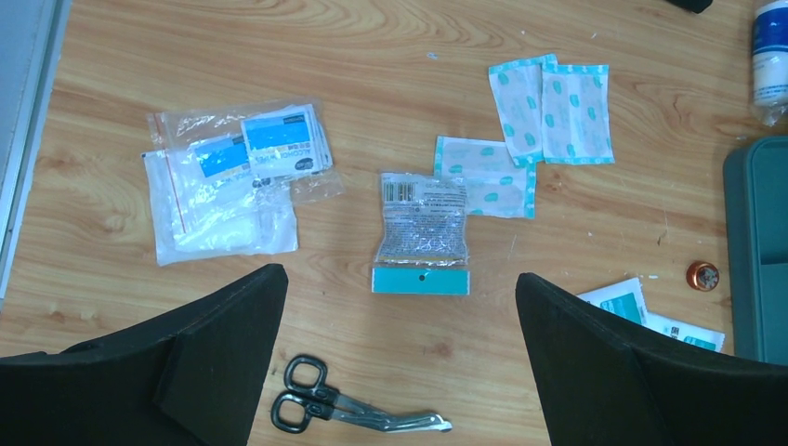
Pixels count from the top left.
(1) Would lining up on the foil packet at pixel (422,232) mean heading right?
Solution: Yep.
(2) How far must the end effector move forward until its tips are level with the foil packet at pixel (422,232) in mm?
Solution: 120 millimeters.
